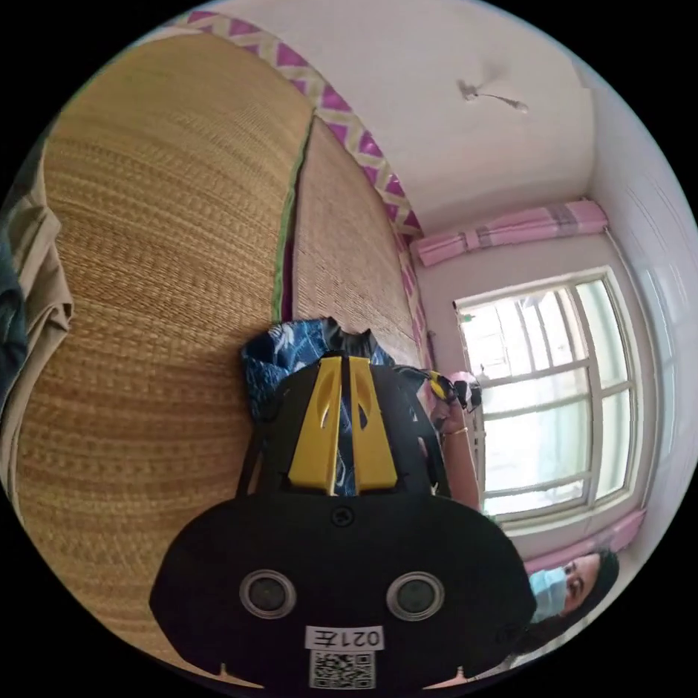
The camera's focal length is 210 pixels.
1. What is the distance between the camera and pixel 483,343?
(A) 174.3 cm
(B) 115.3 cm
A
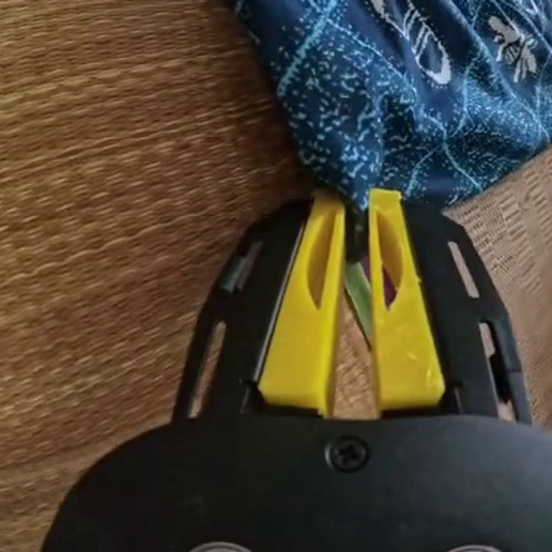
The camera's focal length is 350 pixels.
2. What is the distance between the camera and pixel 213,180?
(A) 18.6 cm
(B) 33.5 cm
A
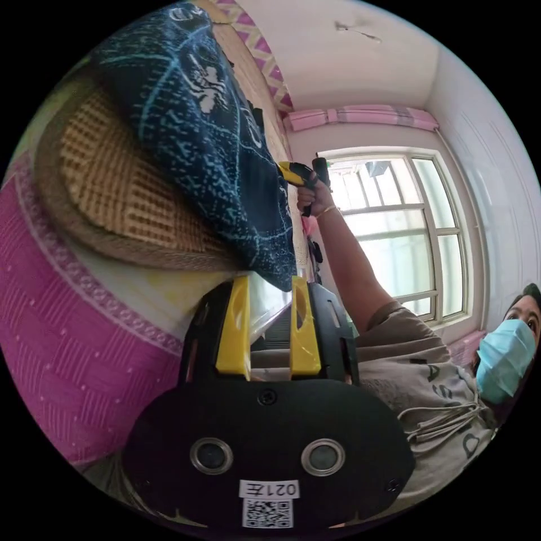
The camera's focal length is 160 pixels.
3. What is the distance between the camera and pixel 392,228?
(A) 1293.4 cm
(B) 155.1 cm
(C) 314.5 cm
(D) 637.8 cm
B
